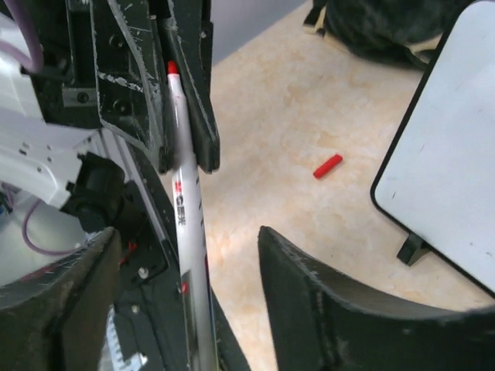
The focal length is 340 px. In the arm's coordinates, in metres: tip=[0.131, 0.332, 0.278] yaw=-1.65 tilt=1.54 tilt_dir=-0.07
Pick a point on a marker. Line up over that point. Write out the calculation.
Marker: pixel (188, 212)
Where the gripper would land: (303, 356)
Offset right in the picture ~ 0.015 m, ignoring height (the point only appears left of the landing spot because of the viewpoint)
Offset up in the picture ~ -0.013 m, ignoring height (the point only appears above the landing spot because of the viewpoint)
Picture right, in the arm's axes = (cos(yaw), sin(yaw)) = (cos(-1.65), sin(-1.65)) = (-0.079, -0.997)
Picture up, in the arm's axes = (-sin(yaw), cos(yaw)) = (0.997, -0.079)
Move = offset right * picture right + offset up * picture up = 0.015 * (-0.079, -0.997) + (-0.013) * (0.997, -0.079) = (-0.014, -0.014) m
Target = tip + move = (0.131, 0.332) + (-0.014, -0.014) = (0.117, 0.318) m
Distance to move = sqrt((-0.014)**2 + (-0.014)**2) = 0.01980 m
Lined up before the move (within 0.02 m)? 0.01980 < 0.02, so yes
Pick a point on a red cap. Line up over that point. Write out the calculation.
Red cap: pixel (172, 69)
Where the gripper would land: (303, 356)
Offset right in the picture ~ 0.019 m, ignoring height (the point only appears left of the landing spot because of the viewpoint)
Offset up in the picture ~ 0.034 m
Picture right, in the arm's axes = (cos(yaw), sin(yaw)) = (cos(-1.65), sin(-1.65)) = (-0.079, -0.997)
Picture up, in the arm's axes = (-sin(yaw), cos(yaw)) = (0.997, -0.079)
Move = offset right * picture right + offset up * picture up = 0.019 * (-0.079, -0.997) + 0.034 * (0.997, -0.079) = (0.032, -0.022) m
Target = tip + move = (0.131, 0.332) + (0.032, -0.022) = (0.163, 0.310) m
Distance to move = sqrt(0.032**2 + (-0.022)**2) = 0.039 m
Lined up before the move (within 0.02 m)? 0.039 >= 0.02, so no
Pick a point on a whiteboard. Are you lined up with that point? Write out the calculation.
Whiteboard: pixel (450, 185)
Where the gripper would land: (303, 356)
Offset right in the picture ~ 0.166 m
Offset up in the picture ~ 0.106 m
Picture right, in the arm's axes = (cos(yaw), sin(yaw)) = (cos(-1.65), sin(-1.65)) = (-0.079, -0.997)
Picture up, in the arm's axes = (-sin(yaw), cos(yaw)) = (0.997, -0.079)
Move = offset right * picture right + offset up * picture up = 0.166 * (-0.079, -0.997) + 0.106 * (0.997, -0.079) = (0.093, -0.174) m
Target = tip + move = (0.131, 0.332) + (0.093, -0.174) = (0.224, 0.158) m
Distance to move = sqrt(0.093**2 + (-0.174)**2) = 0.197 m
Lined up (within 0.02 m)? 0.197 >= 0.02, so no
